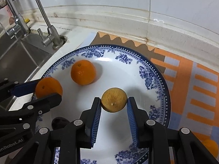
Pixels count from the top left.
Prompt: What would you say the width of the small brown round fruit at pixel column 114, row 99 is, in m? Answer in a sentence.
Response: The estimated width of the small brown round fruit at pixel column 114, row 99 is 0.025 m.

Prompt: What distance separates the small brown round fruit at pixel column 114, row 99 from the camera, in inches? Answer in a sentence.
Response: The small brown round fruit at pixel column 114, row 99 has a depth from the camera of 4.2 in.

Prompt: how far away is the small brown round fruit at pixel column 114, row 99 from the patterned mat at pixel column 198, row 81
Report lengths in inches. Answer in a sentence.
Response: The actual distance between the patterned mat at pixel column 198, row 81 and the small brown round fruit at pixel column 114, row 99 is close to 6.0 in.

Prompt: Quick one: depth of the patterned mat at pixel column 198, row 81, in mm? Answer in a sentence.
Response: The camera sees the patterned mat at pixel column 198, row 81 at a depth of 161 mm.

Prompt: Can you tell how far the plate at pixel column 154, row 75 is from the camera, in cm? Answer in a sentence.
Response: The distance between the lens and the plate at pixel column 154, row 75 is 16.7 cm.

